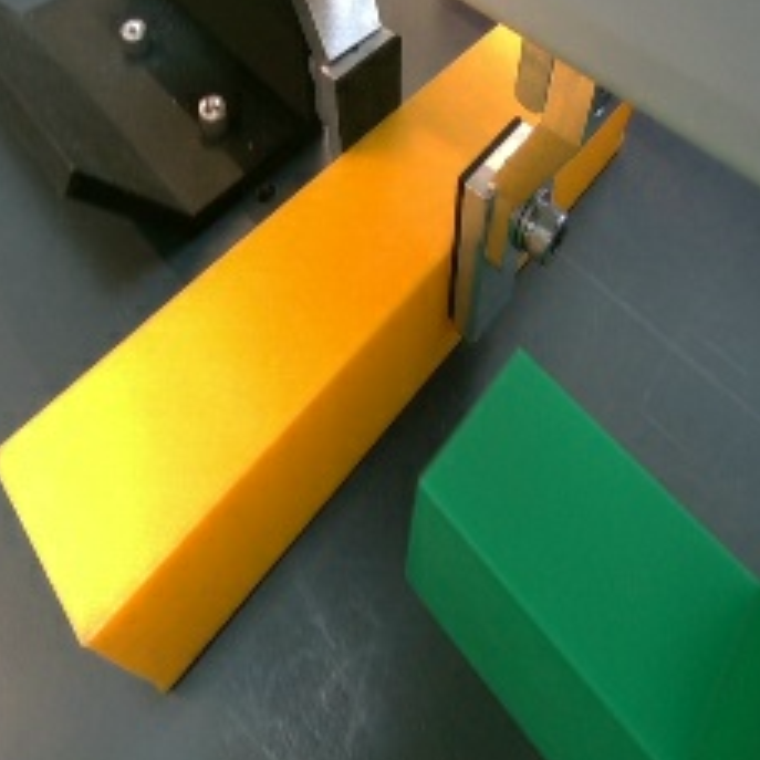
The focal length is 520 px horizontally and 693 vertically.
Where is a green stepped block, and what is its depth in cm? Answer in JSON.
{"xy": [628, 642], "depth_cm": 7.9}
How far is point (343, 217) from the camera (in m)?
0.119
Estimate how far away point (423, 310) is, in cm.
11.9
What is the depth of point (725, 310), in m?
0.166
